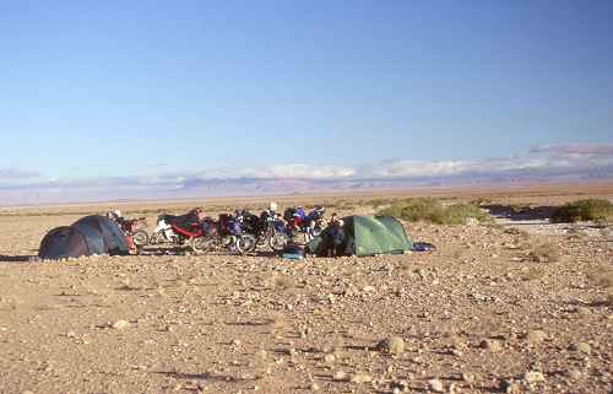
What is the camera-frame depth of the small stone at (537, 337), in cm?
856.2
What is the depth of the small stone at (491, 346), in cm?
831.2
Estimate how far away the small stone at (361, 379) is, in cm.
734.8
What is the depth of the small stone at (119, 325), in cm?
1043.0
